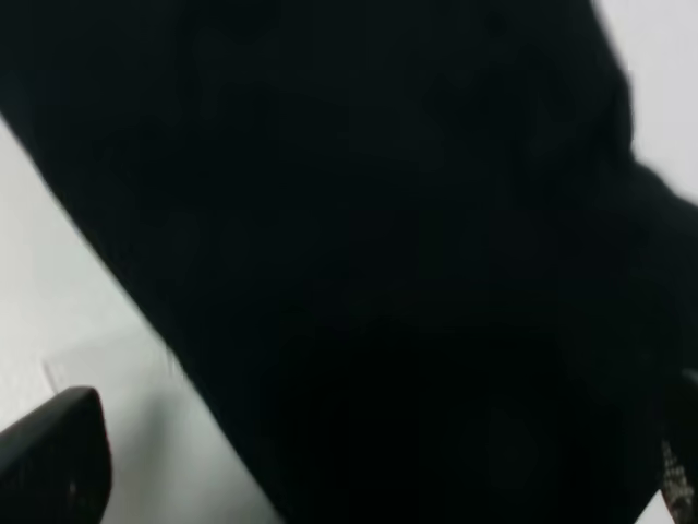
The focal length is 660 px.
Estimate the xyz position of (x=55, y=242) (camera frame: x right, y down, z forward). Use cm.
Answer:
(-7.8, -0.4, 17.9)

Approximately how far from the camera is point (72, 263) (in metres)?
0.180

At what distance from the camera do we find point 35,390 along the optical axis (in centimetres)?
17.0

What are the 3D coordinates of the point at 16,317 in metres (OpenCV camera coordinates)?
(-0.085, 0.015, 0.171)

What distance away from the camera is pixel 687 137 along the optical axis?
32.0 cm

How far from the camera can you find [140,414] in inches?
7.11

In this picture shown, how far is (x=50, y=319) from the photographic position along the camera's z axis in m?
0.175

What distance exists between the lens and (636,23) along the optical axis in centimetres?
31.8

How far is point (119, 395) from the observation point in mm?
179

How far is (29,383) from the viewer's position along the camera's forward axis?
0.170 metres

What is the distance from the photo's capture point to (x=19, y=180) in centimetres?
17.8
